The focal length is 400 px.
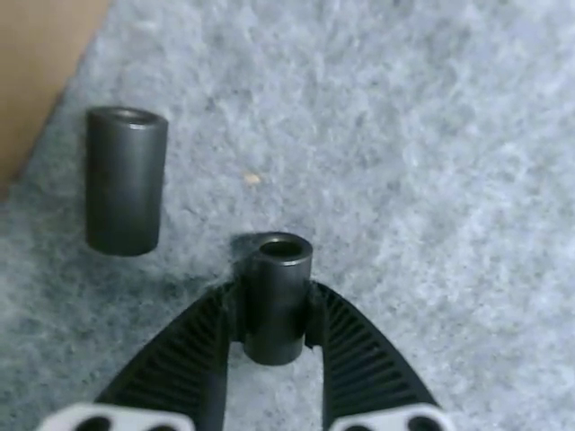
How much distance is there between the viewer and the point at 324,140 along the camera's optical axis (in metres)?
0.126

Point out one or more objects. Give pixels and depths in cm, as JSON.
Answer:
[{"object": "free sleeve", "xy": [127, 180], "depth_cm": 11.3}, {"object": "held sleeve", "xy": [274, 297], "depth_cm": 11.5}]

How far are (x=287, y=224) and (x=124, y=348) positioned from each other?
0.263 ft

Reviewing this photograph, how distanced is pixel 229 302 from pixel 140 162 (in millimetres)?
46

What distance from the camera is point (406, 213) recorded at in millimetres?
134

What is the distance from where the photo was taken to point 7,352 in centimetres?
15.6

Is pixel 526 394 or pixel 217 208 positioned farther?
pixel 526 394

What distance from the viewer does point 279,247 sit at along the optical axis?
12.6 cm

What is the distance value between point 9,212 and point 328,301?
4.30 inches

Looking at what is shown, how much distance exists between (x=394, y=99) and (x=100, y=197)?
90 mm

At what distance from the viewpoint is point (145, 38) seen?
116 mm

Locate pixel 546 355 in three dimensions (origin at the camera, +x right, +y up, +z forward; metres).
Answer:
(0.093, -0.053, 0.153)

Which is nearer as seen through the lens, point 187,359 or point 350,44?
point 187,359

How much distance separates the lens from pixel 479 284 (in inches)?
5.61

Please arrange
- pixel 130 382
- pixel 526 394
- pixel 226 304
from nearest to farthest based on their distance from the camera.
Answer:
pixel 130 382 → pixel 226 304 → pixel 526 394

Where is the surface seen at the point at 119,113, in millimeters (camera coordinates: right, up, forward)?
(-50, 28, 112)

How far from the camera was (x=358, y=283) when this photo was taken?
0.144 metres

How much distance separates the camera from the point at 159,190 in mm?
123
